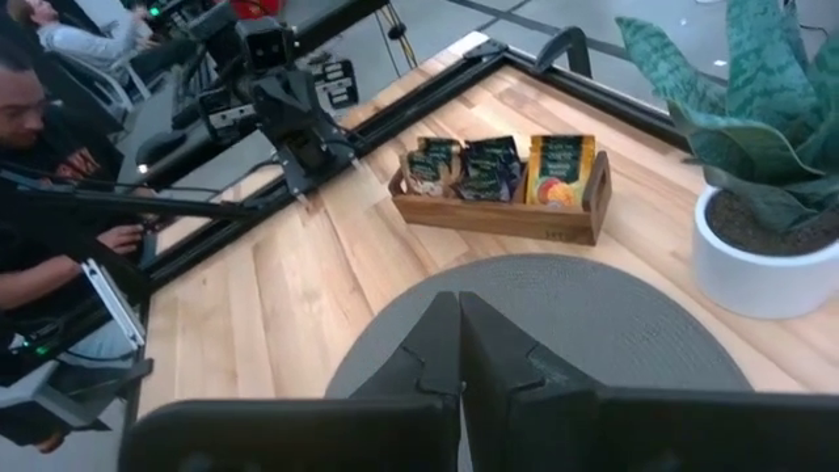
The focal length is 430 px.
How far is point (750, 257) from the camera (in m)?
0.290
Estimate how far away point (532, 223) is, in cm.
44.7
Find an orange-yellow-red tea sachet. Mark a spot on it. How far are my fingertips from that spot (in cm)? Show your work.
Where the fingertips would meet: at (457, 311), depth ≈ 10.9 cm
Orange-yellow-red tea sachet: at (560, 163), depth ≈ 44.0 cm
Ahead = object depth − fingertip depth = 44.0 − 10.9 = 33.1 cm
Right of the fingertips ≈ 14.0 cm
Down from the fingertips ≈ -9.7 cm
Distance = √(ahead² + right² + down²) = √(33.1² + 14.0² + (-9.7)²) = 37.2 cm
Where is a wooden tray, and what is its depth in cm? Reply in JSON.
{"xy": [569, 224], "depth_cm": 42.4}
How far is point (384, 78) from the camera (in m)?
2.732
